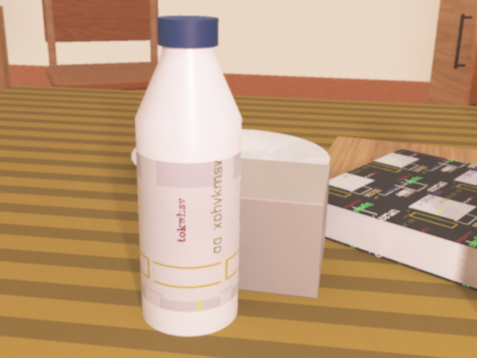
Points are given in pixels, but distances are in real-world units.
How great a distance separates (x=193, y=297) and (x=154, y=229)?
42 mm

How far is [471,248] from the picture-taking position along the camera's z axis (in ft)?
1.200

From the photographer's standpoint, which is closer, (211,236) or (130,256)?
(211,236)

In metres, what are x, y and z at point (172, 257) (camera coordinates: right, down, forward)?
(-0.034, 0.040, 0.305)

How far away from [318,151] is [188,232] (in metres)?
0.326

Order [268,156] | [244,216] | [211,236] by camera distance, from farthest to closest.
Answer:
[268,156] → [244,216] → [211,236]

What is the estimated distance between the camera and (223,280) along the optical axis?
31.8cm

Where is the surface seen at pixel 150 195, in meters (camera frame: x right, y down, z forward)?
(-0.044, 0.008, 0.300)

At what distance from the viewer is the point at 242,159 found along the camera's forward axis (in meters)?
0.418

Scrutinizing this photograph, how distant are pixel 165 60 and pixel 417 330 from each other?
200mm

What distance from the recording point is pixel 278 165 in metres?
0.405

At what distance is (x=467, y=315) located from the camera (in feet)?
1.130

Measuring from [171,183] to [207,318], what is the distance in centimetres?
7.9

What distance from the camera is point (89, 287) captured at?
36.7 centimetres

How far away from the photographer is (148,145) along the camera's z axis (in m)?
0.292

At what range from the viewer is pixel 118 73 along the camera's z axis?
6.745 feet

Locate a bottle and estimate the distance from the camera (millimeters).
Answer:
(188, 183), 291 millimeters

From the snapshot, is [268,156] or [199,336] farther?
[268,156]
